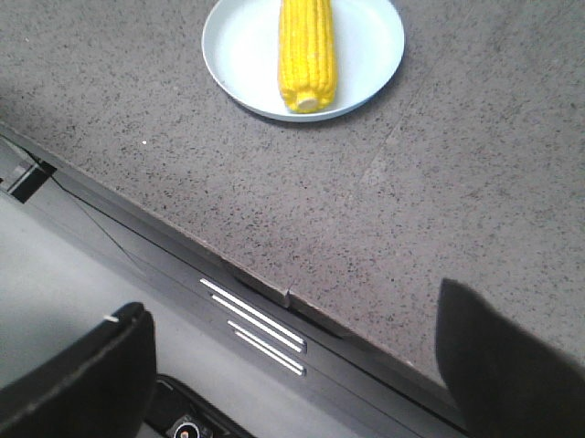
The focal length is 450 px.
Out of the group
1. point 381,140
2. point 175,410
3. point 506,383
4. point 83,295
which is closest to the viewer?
point 506,383

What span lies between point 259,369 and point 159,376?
0.765 ft

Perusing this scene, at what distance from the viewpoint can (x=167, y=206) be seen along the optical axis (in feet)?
1.18

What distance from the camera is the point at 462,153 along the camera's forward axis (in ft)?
1.24

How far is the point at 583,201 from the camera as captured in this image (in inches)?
13.92

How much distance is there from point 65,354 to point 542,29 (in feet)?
1.63

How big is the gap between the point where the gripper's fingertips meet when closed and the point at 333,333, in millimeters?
249

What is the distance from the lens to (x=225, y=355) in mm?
1094

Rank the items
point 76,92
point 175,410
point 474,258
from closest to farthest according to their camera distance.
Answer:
1. point 474,258
2. point 76,92
3. point 175,410

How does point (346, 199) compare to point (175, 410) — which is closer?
point (346, 199)

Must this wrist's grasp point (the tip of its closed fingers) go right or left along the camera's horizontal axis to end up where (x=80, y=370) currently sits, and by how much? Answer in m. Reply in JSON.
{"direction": "left", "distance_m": 0.040}

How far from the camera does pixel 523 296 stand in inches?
12.64

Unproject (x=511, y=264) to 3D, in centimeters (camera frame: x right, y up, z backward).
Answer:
(16.2, -4.1, -33.2)

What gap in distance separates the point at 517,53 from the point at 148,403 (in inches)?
17.50

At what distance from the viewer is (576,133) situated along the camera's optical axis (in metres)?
0.38

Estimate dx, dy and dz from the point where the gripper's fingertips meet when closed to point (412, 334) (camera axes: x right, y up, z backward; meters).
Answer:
(0.081, -0.055, -0.194)

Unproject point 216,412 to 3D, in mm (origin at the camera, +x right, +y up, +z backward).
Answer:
(-165, -461, -1020)

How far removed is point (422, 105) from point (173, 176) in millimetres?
226

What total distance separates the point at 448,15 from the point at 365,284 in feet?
0.96

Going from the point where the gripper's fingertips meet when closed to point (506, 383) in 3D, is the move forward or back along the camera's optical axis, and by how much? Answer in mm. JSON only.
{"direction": "back", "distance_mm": 32}

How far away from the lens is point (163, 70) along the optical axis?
0.43m

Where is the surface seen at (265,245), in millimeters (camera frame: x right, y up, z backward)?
(-18, -28, -343)

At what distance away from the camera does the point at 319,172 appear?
1.219 ft

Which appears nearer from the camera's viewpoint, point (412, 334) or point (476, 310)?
point (476, 310)

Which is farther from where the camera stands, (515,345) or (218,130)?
(218,130)

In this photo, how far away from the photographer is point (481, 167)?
0.37m

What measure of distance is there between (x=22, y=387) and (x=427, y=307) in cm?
28.3
